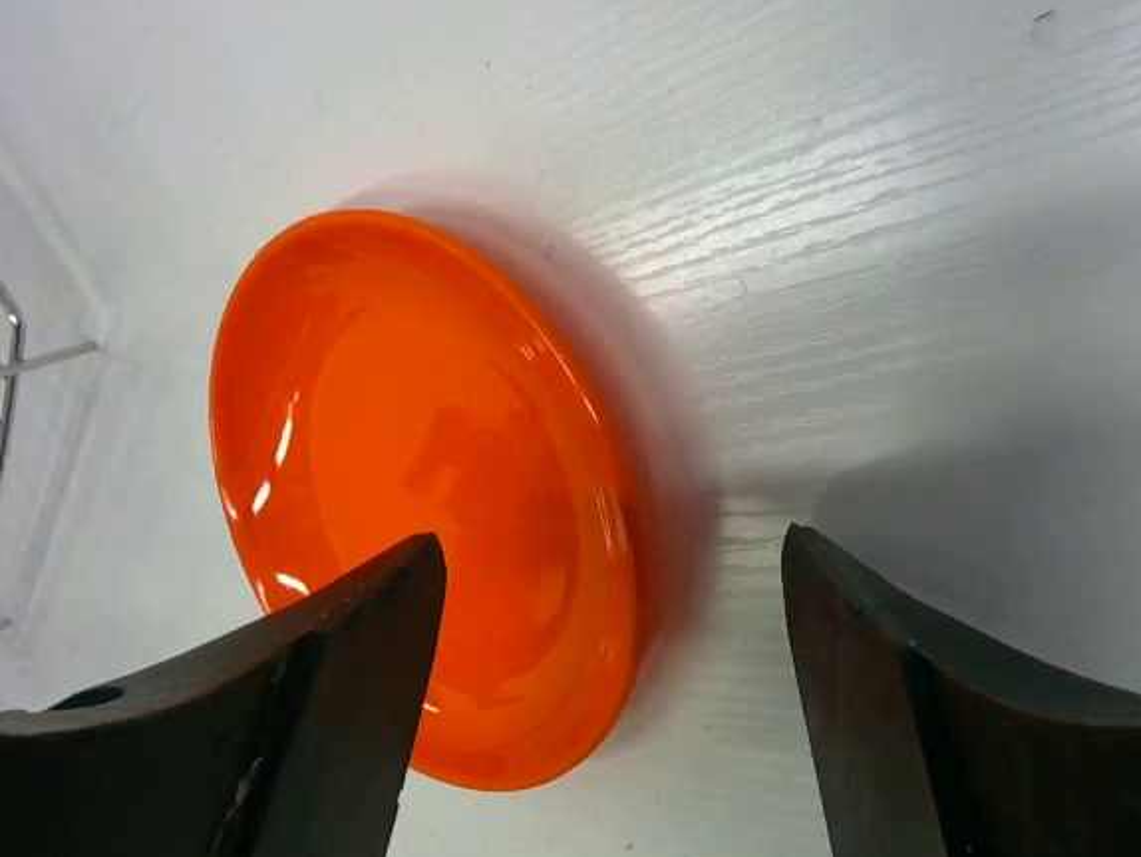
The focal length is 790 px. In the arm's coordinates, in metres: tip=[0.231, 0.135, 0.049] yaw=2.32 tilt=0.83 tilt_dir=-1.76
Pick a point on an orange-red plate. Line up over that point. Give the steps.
Orange-red plate: pixel (400, 398)
Spot straight below the gripper: (679, 510)
Error right in the image ≈ -0.081 m
Error up in the image ≈ 0.018 m
Image right, in the arm's axes = (cos(yaw), sin(yaw)) = (cos(2.32), sin(2.32)) = (-0.681, 0.732)
Image up, in the arm's axes = (-sin(yaw), cos(yaw)) = (-0.732, -0.681)
Move = error right × image right + error up × image up = -0.081 × (-0.681, 0.732) + 0.018 × (-0.732, -0.681) = (0.042, -0.072) m
New position = tip + move = (0.231, 0.135) + (0.042, -0.072) = (0.273, 0.063) m
Distance to move = √(0.042² + (-0.072)²) = 0.083 m
Lined up before the move (within 0.02 m)? 0.083 ≥ 0.02, so no
